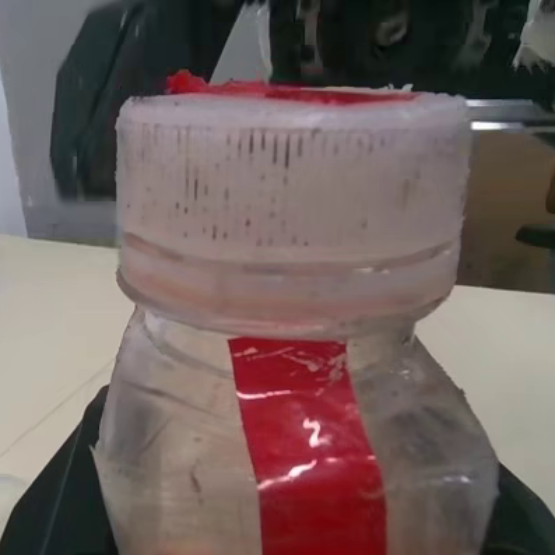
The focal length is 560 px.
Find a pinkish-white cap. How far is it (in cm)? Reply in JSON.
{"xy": [309, 217], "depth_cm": 5.6}
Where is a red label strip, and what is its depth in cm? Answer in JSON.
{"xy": [318, 476], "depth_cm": 5.6}
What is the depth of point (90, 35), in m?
0.084
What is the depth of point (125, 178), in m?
0.061
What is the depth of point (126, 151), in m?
0.061
